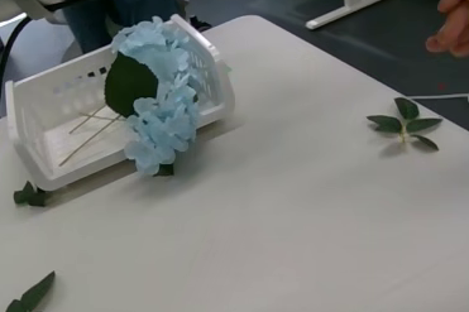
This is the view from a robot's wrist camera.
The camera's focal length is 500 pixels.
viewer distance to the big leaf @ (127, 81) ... 760mm
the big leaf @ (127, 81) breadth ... 72mm
